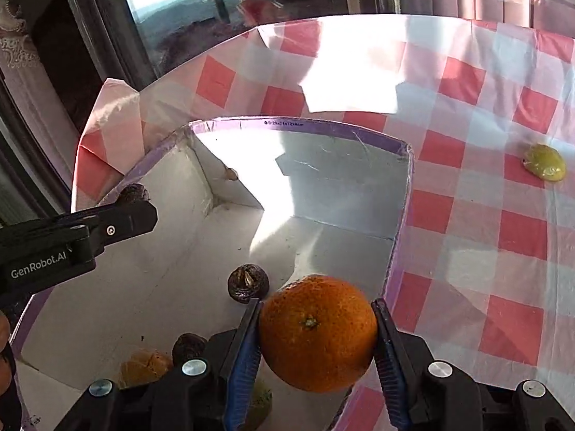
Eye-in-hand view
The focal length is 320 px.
Asked to hand over the left-hand one of the two as seen in the picture, which would you give, the yellow-green fruit @ column 541, row 160 or the big orange @ column 319, row 329? the big orange
In OpenGL-style texture coordinates with v = 0 at the bottom of the image, which has the greater v, the big orange @ column 319, row 329 or the yellow-green fruit @ column 541, row 160? the yellow-green fruit
Viewing this image upside down (turned, not mirrored), which side of the big orange @ column 319, row 329 is the yellow-green fruit @ column 541, row 160 on, left or right? left
Of the big orange @ column 319, row 329 and the dark fruit @ column 247, row 282, is the dark fruit @ column 247, row 282 the one that isn't nearer the camera? yes
